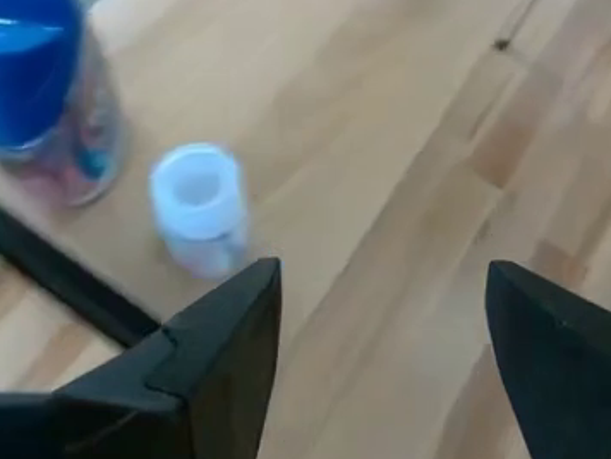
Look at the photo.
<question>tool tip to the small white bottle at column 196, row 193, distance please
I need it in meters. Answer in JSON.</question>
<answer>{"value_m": 0.116}</answer>
